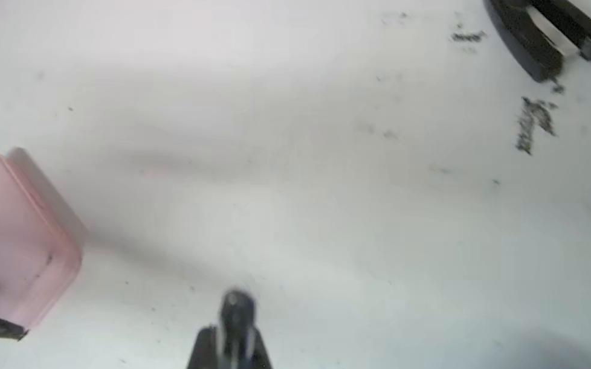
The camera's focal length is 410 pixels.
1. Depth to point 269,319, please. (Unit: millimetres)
351 millimetres
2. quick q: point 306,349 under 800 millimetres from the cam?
Yes
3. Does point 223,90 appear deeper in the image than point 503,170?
Yes
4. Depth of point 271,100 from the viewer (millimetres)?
417 millimetres
